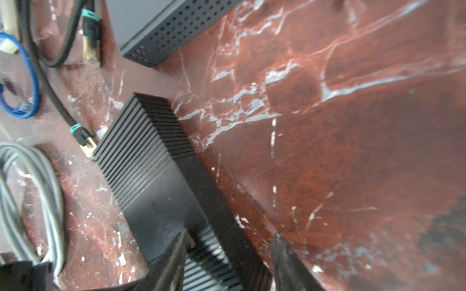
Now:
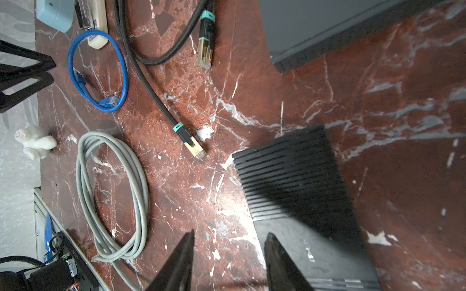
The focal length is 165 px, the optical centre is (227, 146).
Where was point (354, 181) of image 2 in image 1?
[213, 168]
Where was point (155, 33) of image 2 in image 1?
[57, 35]
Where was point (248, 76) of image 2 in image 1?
[129, 73]
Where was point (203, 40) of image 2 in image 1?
[84, 38]
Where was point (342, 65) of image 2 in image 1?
[193, 57]
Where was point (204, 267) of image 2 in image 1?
[114, 275]
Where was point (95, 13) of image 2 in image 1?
[2, 16]
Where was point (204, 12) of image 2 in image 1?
[83, 10]
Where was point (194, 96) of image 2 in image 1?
[91, 96]
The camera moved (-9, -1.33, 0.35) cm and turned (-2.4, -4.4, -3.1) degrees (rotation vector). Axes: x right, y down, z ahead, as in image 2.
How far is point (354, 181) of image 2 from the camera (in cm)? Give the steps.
In image 1: (213, 168)
Lens distortion: small
Without the rotation = (213, 168) rotated by (2.4, 4.4, 3.1) degrees = (225, 160)
Disparity in x = 225 - 354 = -129 px
Pixels from centre = 225 - 227 = -2 px
Depth = (focal length * move right - pixels from centre * move ahead) / disparity = (165 * (-9) - (-2) * 0.35) / (-129) = (-1485 - (-0.7)) / (-129) = -1484.3 / (-129) = 11.5 cm
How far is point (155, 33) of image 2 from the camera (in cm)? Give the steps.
In image 1: (57, 35)
Lens distortion: small, but non-square pixels can throw off triangulation
Depth: about 19.6 cm
